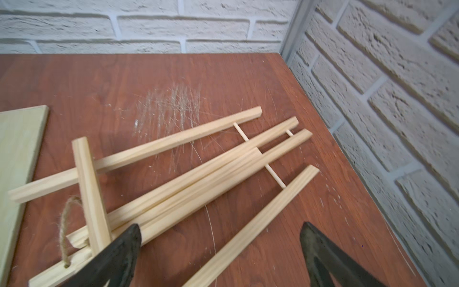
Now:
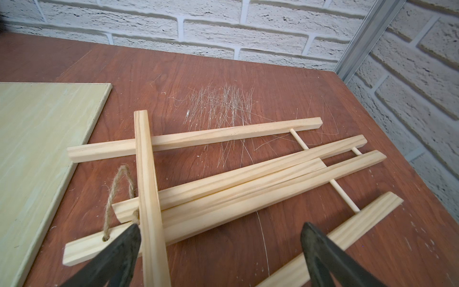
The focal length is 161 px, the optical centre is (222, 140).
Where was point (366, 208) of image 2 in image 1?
[290, 184]
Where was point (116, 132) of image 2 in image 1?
[63, 158]
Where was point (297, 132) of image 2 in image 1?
[240, 124]
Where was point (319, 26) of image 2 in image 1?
[257, 9]
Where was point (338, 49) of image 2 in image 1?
[279, 30]
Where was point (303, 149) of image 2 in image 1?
[244, 141]
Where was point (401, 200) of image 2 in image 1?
[318, 170]
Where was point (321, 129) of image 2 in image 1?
[262, 117]
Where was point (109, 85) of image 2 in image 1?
[44, 107]
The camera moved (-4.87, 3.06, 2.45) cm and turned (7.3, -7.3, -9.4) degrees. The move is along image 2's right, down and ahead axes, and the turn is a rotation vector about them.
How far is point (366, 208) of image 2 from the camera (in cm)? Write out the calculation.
Same point in image 1: (290, 184)
Lens distortion: small
With the camera's turn undone = (290, 184) rotated by (-7.3, 7.3, 9.4) degrees = (309, 224)
Shift in x = 309 - 366 = -57 px
Pixels from centre = 309 - 222 = 87 px
Depth = (focal length * move right - pixels from centre * move ahead) / shift = (161 * (-4.87) - 87 * 2.45) / (-57) = (-784.07 - 213.15) / (-57) = -997.22 / (-57) = 17.5 cm
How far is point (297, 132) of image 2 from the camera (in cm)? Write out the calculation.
Same point in image 1: (240, 124)
Lens distortion: small
With the camera's turn undone = (240, 124) rotated by (-7.3, 7.3, 9.4) degrees = (262, 149)
Shift in x = 262 - 297 = -35 px
Pixels from centre = 262 - 222 = 40 px
Depth = (focal length * move right - pixels from centre * move ahead) / shift = (161 * (-4.87) - 40 * 2.45) / (-35) = (-784.07 - 98) / (-35) = -882.07 / (-35) = 25.2 cm
